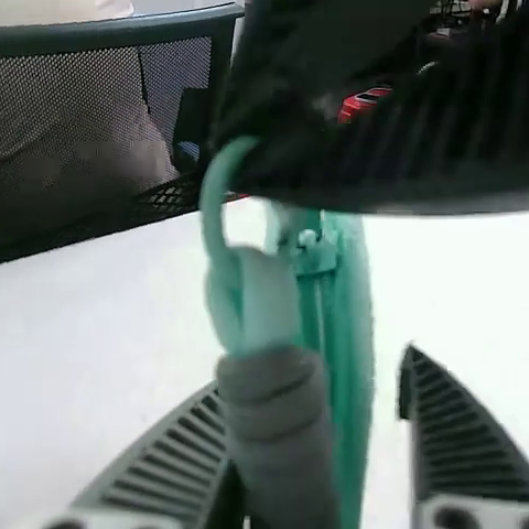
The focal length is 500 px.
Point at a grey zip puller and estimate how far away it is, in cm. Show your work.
Location: (273, 391)
Edges: (229, 449), (332, 434)
Size in the image = sqrt((332 - 229)^2 + (449 - 434)^2) = 104 px
Physical size ≈ 1.8 cm
Distance from the camera = focal length * physical size / size in the image = 500 * 1.8 / 104 = 8.7 cm
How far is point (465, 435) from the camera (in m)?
0.091
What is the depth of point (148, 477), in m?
0.086
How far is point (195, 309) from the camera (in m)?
0.413
